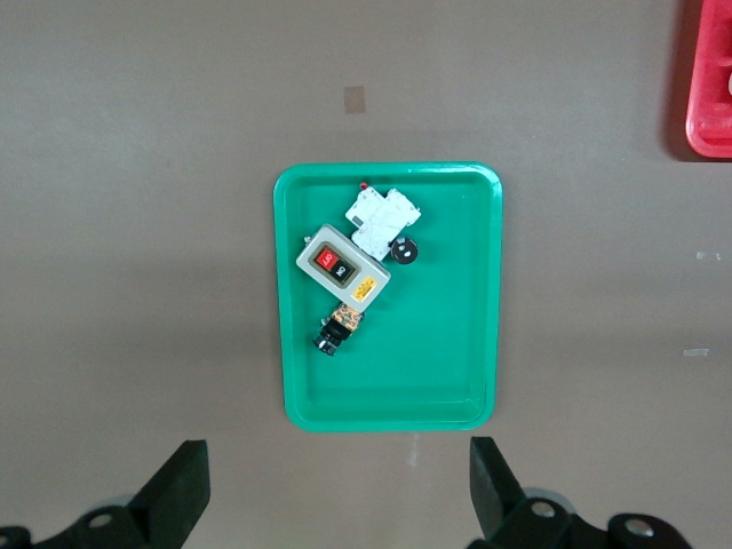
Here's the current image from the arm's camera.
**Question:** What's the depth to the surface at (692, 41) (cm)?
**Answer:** 50.3 cm

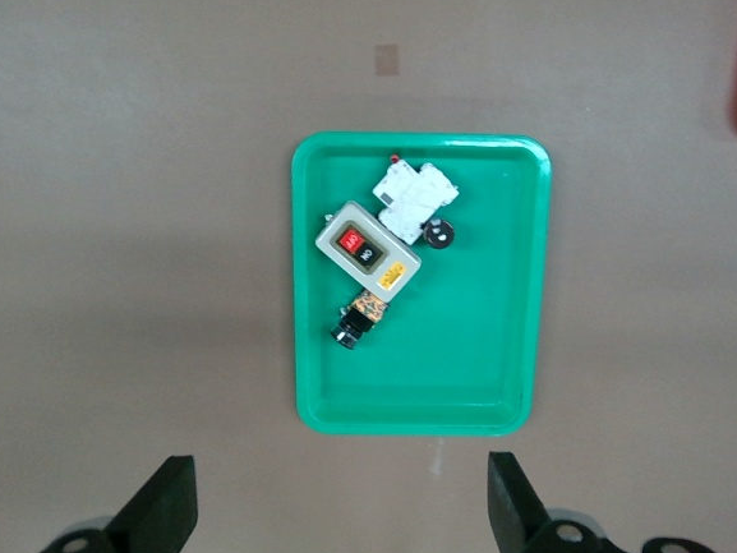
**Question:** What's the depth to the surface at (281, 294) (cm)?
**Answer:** 56.1 cm

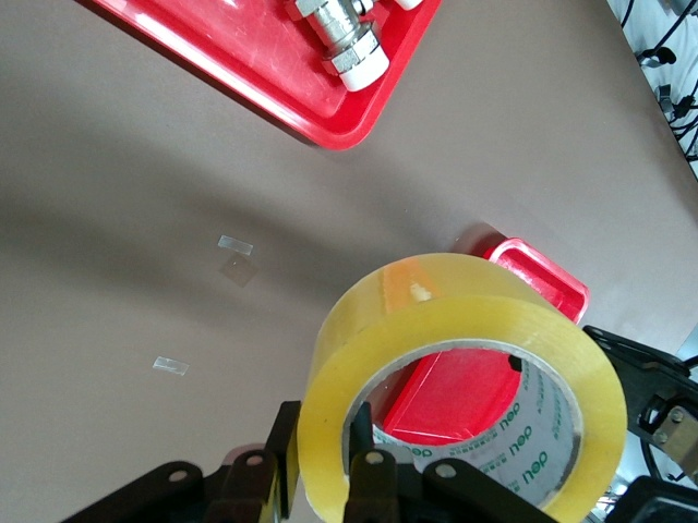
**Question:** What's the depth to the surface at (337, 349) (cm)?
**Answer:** 12.9 cm

